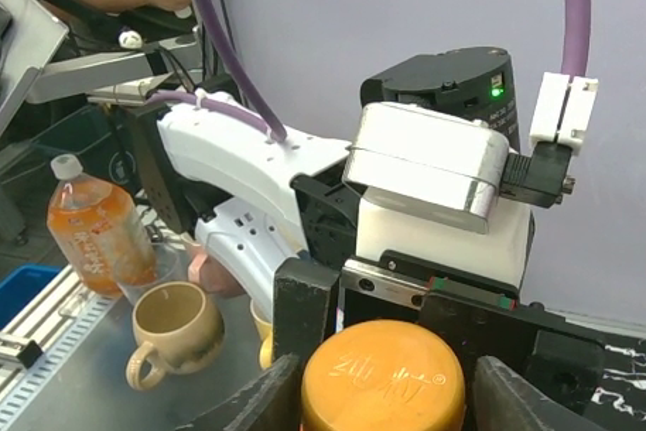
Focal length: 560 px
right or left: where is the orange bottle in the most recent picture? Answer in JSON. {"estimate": "left"}
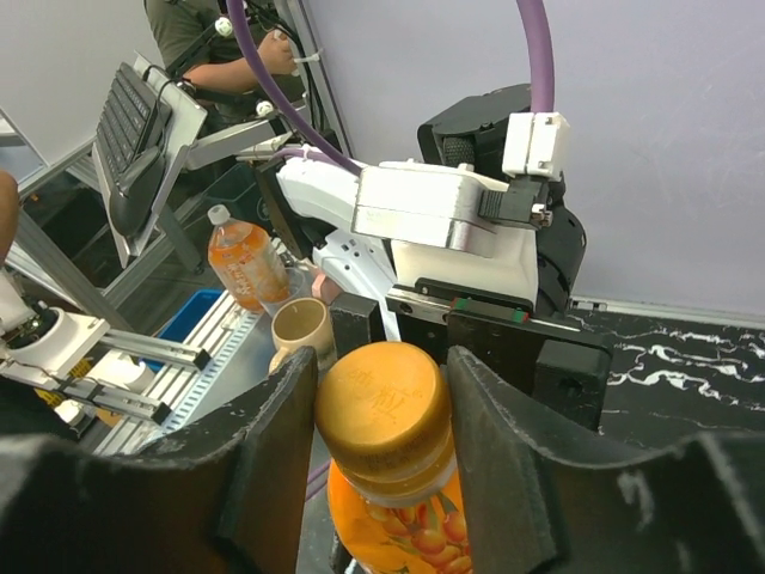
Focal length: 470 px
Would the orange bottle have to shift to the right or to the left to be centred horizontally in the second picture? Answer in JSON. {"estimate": "right"}
